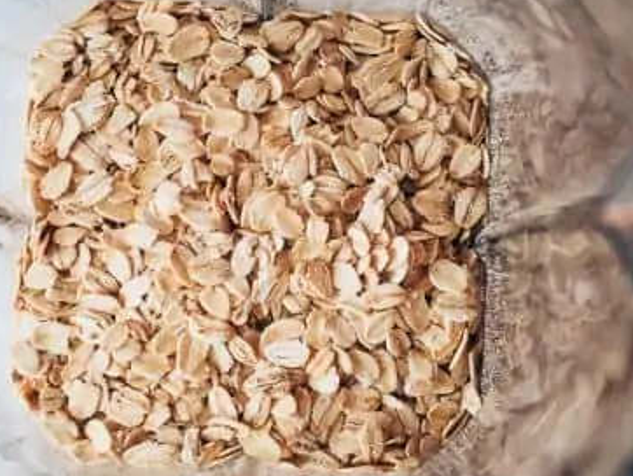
Operator: Looking at this photo, what's the depth of the pile of oats located at <250, 238> in meters? Format: JSON
Robot: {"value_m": 0.673}
Operator: Roughly how far is pixel <130, 459> from the pile of oats located at <250, 238> in the actual scene in meters? Format: JSON
Robot: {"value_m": 0.059}
Operator: Pixel <118, 363> from pixel <308, 368>, distance in meters? Format: JSON
Robot: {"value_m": 0.045}
Operator: Where along the depth axis is pixel <424, 384>, counting from the camera in meters? Format: JSON
Robot: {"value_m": 0.665}
Operator: Range to pixel <130, 459> in meters? Format: JSON
Robot: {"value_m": 0.665}
